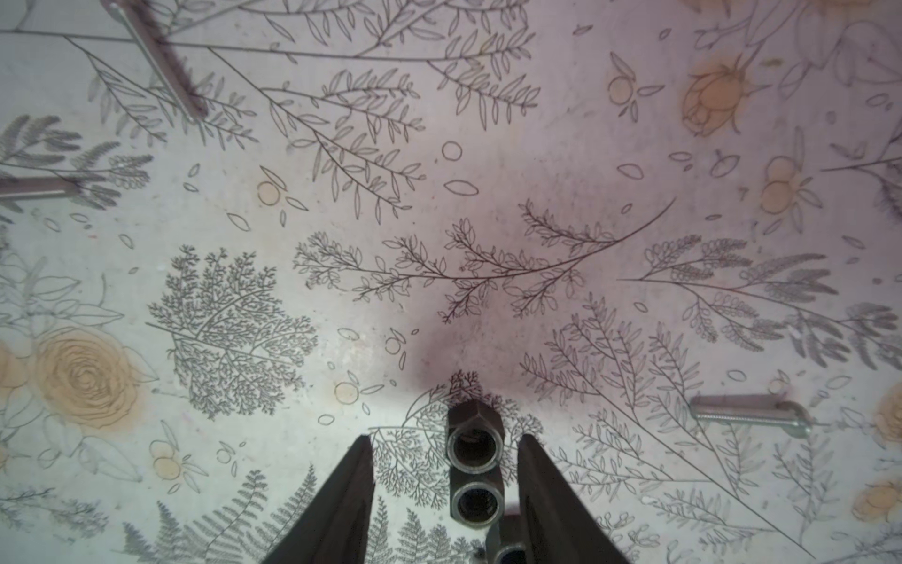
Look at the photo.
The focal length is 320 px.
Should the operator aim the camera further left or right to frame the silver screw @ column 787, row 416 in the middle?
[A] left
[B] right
[B]
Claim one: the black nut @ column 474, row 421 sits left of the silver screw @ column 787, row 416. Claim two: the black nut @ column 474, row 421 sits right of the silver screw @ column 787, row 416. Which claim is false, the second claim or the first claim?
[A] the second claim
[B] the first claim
[A]
